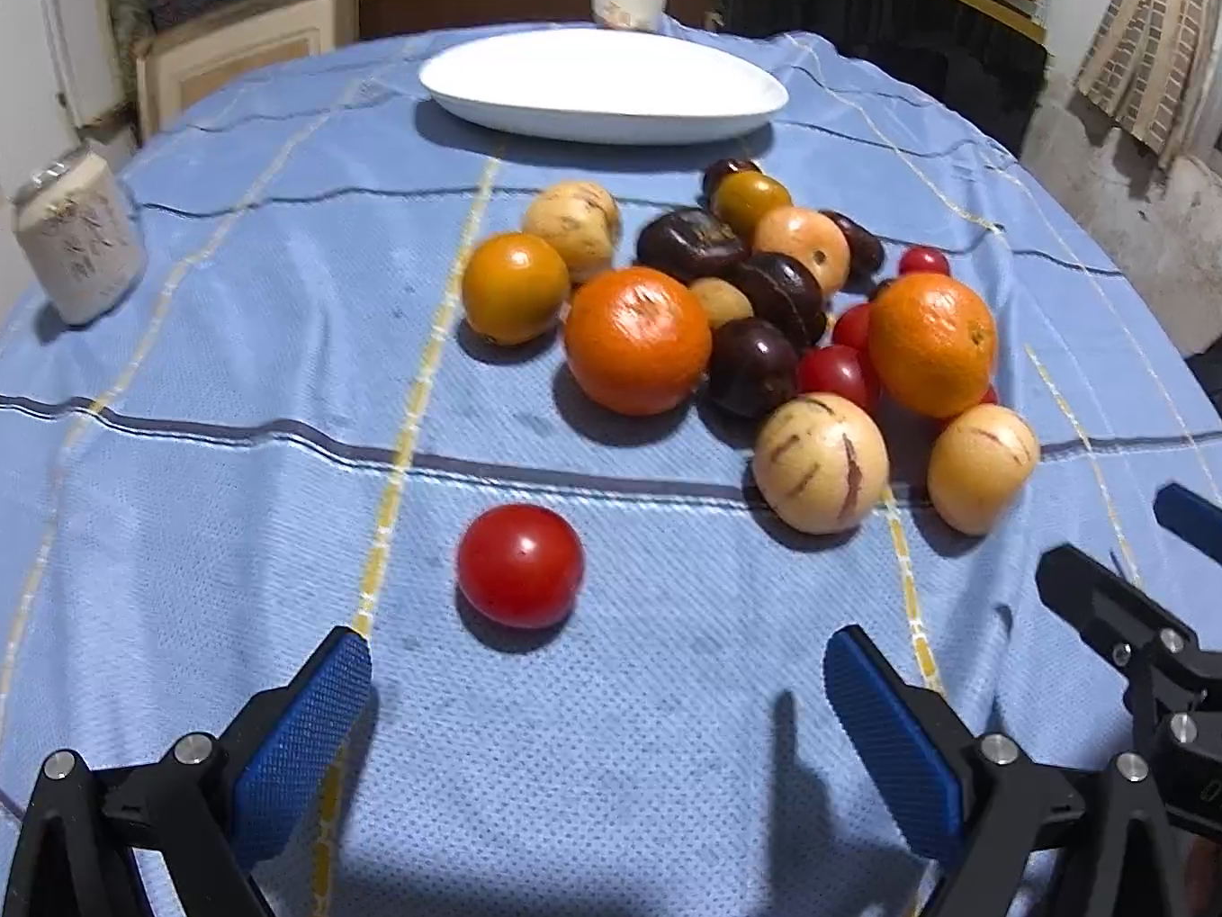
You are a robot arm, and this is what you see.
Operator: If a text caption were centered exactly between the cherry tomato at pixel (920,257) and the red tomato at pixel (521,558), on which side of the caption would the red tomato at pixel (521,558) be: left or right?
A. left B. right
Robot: A. left
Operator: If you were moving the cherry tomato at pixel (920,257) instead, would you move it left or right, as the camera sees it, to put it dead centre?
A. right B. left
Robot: B. left
